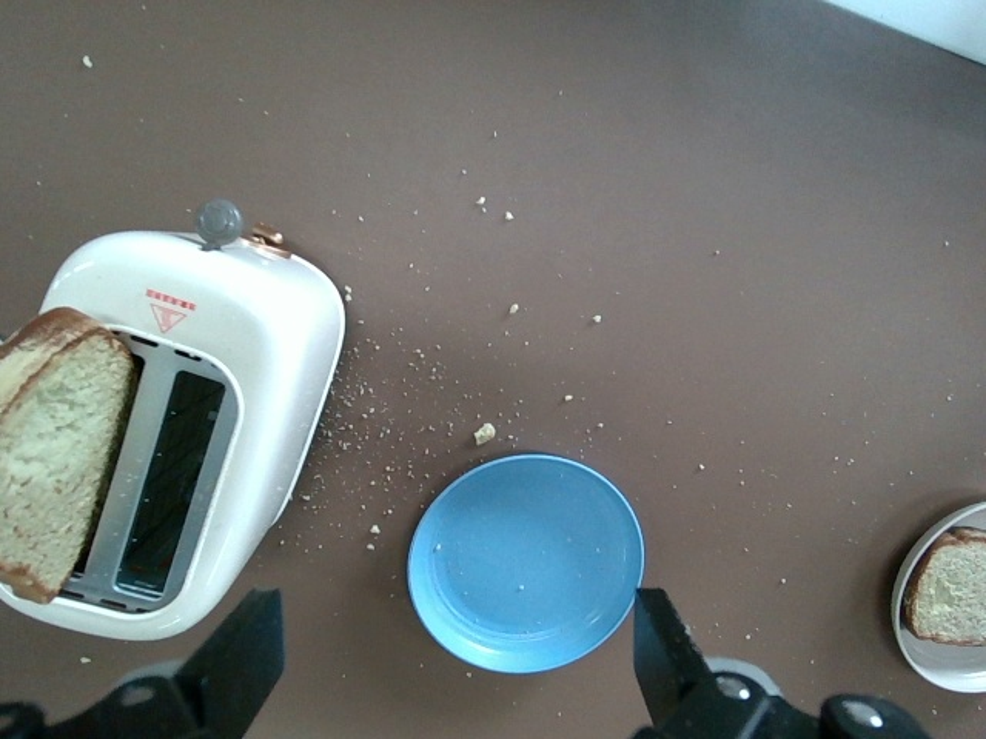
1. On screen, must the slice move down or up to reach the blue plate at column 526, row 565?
Down.
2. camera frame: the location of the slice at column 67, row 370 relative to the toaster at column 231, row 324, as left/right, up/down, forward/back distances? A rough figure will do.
5 cm to the left; 2 cm down; 5 cm back.
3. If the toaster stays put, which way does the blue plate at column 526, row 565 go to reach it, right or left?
Left.
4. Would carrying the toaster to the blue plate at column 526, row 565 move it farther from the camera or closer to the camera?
Farther.
